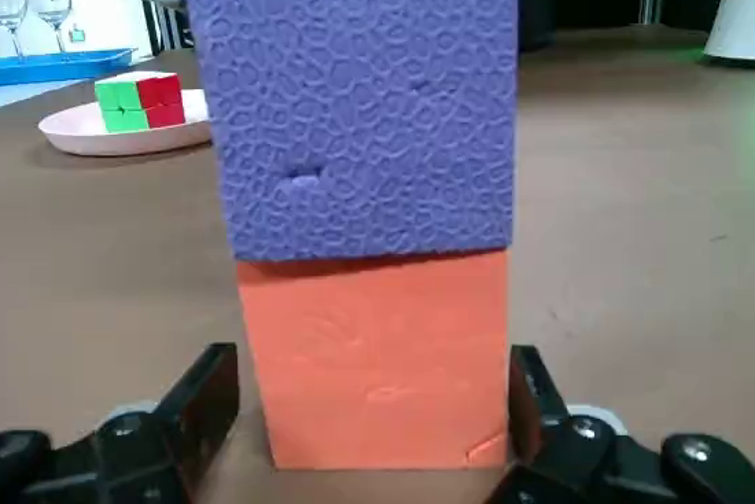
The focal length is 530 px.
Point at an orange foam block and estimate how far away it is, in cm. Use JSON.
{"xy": [374, 357], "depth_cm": 12.8}
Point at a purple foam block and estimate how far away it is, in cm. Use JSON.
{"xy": [363, 95], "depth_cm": 10.7}
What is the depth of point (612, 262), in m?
0.23
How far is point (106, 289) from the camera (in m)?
0.23
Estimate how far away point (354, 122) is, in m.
0.11
